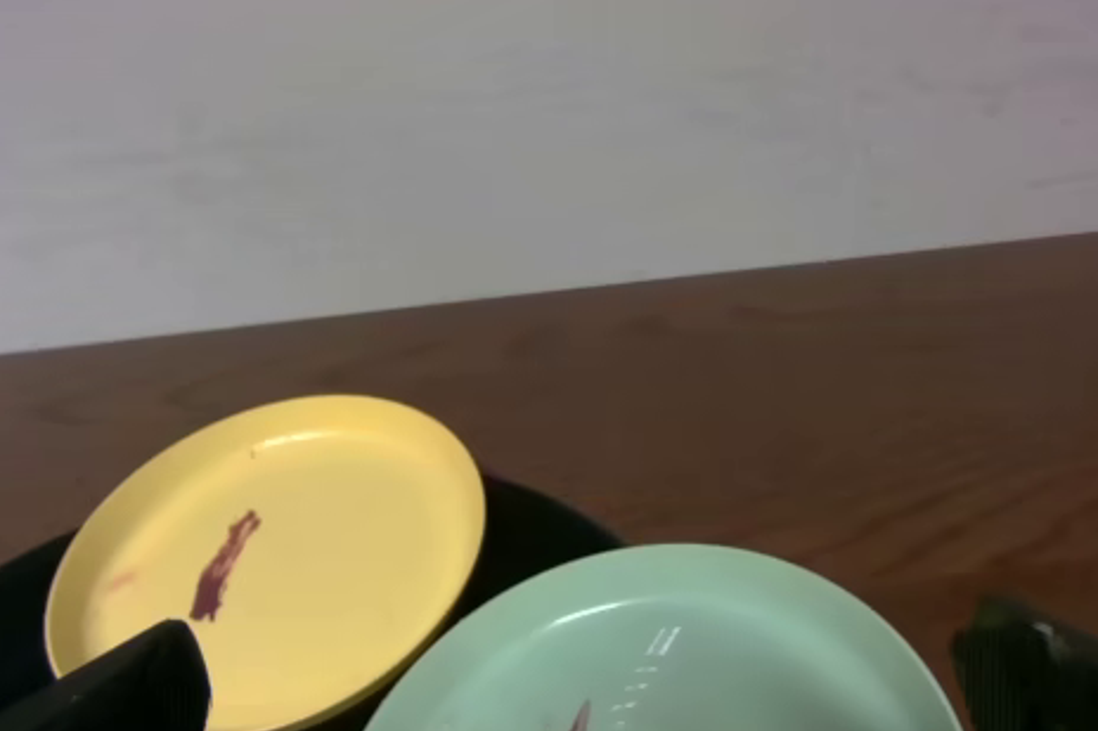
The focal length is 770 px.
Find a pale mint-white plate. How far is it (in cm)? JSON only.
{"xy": [675, 684], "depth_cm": 27.5}
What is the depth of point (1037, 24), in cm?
53.2
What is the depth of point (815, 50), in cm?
53.3
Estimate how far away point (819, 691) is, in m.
0.257
